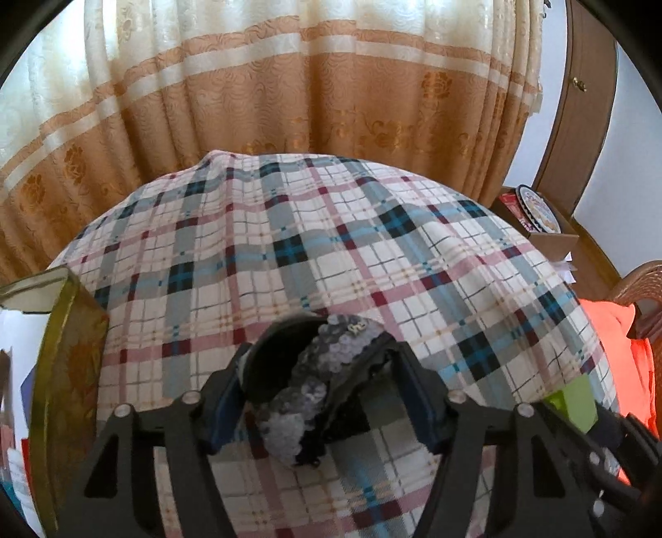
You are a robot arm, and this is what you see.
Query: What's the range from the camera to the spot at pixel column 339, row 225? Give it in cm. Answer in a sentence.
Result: The spot at pixel column 339, row 225 appears at a camera distance of 18.0 cm.
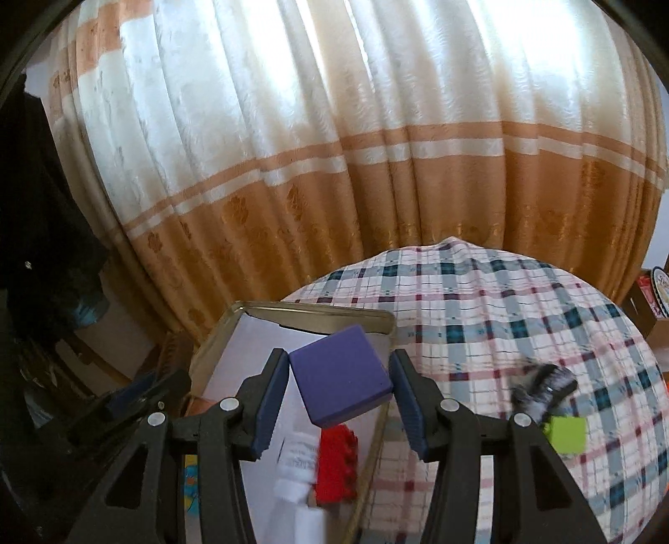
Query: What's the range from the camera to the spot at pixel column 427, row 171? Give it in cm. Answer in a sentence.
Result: The spot at pixel column 427, row 171 appears at a camera distance of 43.2 cm.
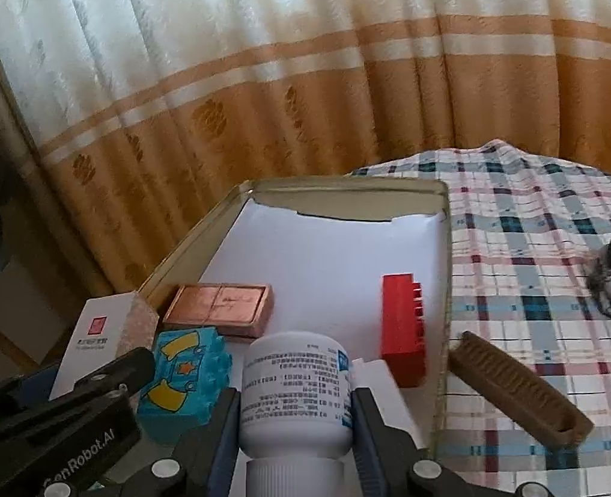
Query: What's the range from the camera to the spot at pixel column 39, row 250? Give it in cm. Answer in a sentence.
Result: The spot at pixel column 39, row 250 appears at a camera distance of 101.3 cm.
